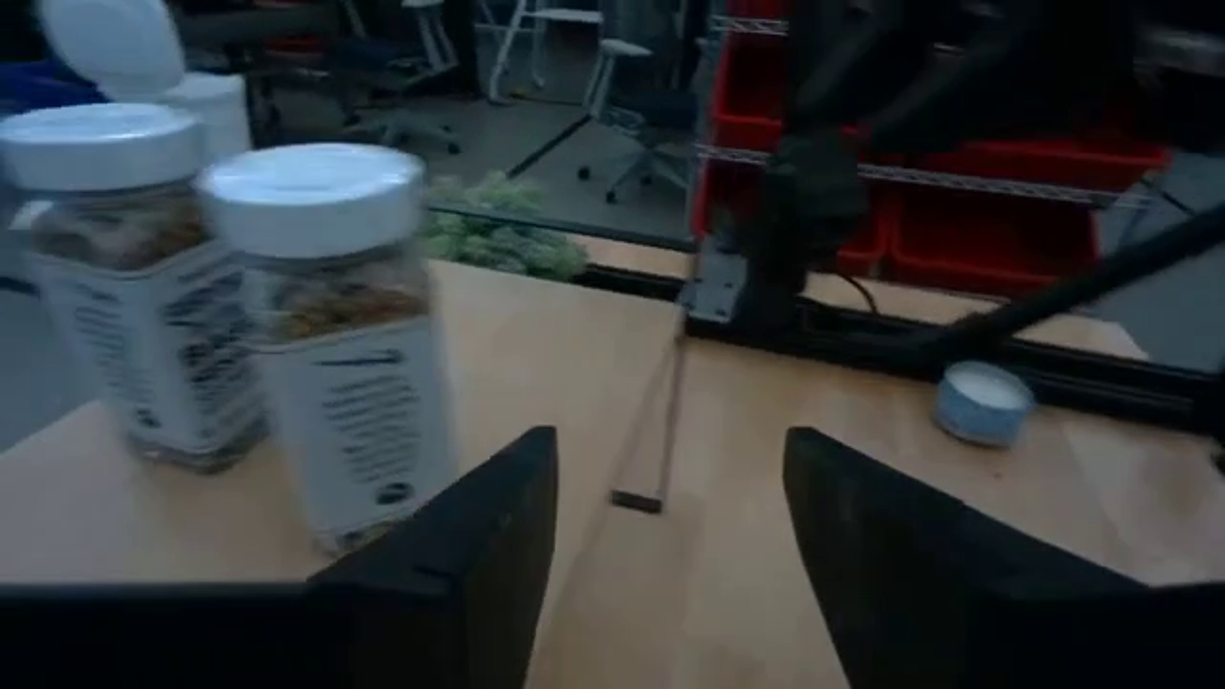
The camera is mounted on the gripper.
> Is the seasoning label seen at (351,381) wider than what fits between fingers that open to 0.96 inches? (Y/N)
Y.
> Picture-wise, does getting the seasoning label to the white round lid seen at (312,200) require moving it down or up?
Up.
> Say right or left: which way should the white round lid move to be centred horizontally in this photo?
Right.
